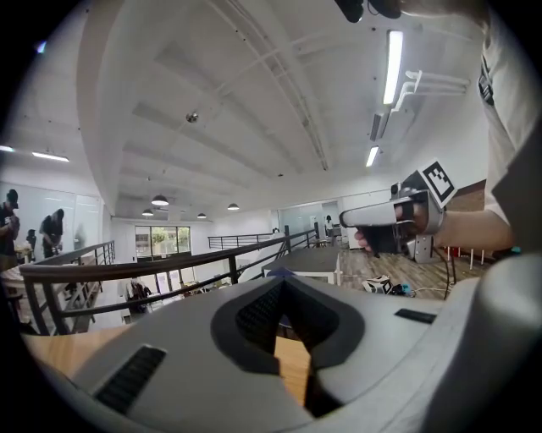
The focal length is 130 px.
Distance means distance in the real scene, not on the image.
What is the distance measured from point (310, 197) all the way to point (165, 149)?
5974mm

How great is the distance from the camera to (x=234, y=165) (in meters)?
4.911

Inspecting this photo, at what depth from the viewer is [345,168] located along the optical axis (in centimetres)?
524.7

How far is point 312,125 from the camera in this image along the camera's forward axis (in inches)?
111.31

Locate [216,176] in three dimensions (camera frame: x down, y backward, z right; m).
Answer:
(-1.716, -5.350, -2.780)

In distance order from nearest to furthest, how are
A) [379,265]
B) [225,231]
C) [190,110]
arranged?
[190,110] → [379,265] → [225,231]

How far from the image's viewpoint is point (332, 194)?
5.479 meters

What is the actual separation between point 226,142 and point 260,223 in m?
4.222

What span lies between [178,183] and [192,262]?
597.4 centimetres

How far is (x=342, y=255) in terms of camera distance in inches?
171.64

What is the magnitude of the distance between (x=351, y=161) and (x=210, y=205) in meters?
8.353

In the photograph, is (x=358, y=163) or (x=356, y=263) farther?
(x=358, y=163)

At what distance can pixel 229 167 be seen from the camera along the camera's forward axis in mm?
5026

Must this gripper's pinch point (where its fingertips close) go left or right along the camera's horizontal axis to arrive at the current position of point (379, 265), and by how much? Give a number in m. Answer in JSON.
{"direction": "right", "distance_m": 2.640}

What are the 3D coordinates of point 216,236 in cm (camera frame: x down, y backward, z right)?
(136.4, -727.0, -372.6)

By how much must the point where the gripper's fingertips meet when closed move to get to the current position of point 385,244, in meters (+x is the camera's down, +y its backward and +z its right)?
(0.006, -0.090, 0.199)

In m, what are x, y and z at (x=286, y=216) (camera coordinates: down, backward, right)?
(0.159, -6.941, 0.490)

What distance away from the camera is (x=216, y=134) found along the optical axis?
309.8 cm

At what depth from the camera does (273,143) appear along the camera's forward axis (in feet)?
12.508

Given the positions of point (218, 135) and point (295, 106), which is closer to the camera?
point (295, 106)

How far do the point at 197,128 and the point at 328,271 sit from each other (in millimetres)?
4200

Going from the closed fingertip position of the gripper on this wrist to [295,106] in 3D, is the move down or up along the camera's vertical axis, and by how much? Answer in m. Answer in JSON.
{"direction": "up", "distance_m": 2.381}

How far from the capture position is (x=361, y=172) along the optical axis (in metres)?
4.922

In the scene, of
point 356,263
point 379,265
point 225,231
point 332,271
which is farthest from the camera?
point 225,231

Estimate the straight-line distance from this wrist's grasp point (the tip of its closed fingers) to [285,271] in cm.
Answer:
132.4

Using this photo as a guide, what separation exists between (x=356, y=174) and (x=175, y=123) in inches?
262.03

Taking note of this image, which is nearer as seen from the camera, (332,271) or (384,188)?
(332,271)
